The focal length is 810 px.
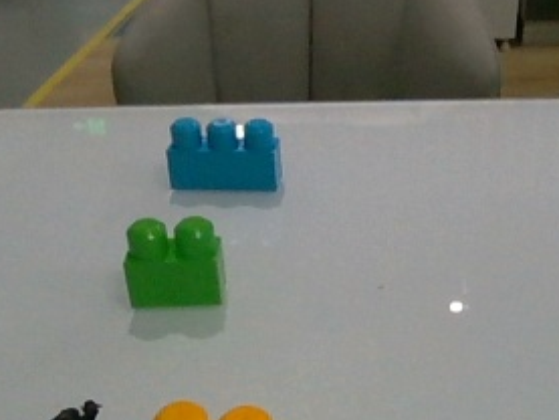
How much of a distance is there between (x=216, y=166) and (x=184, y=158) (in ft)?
0.094

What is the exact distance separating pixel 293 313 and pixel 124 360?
116 millimetres

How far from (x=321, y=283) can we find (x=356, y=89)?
50.9 centimetres

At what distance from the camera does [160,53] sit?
1.017 metres

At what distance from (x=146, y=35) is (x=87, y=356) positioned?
586 millimetres

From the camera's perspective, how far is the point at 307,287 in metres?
0.576

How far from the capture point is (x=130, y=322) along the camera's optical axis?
0.553m

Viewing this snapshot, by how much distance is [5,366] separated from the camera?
52.3cm

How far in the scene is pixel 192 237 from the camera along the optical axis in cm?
54.0

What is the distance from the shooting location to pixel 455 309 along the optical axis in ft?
1.782

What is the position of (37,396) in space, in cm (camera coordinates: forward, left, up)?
(49.4, 14.6, -11.3)

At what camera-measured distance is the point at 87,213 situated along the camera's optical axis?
695 mm

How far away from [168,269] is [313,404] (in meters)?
0.140

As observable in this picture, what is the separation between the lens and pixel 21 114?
2.957ft

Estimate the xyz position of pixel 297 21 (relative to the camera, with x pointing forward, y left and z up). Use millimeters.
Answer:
(1032, -24, 240)

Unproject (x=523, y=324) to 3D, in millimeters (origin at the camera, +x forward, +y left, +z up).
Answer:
(525, -162, -76)

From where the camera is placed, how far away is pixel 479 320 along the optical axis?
1.747 feet
